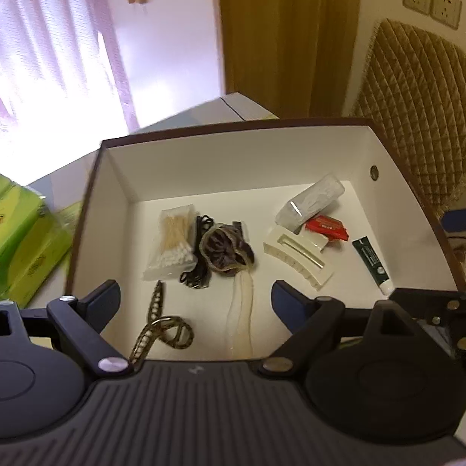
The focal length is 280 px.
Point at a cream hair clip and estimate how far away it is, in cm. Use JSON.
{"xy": [297, 257], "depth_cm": 29.6}
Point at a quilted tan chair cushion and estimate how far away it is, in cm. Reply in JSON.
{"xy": [429, 119], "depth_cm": 50.0}
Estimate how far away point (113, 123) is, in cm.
136.1
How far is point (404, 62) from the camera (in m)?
0.49
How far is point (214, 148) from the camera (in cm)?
32.7
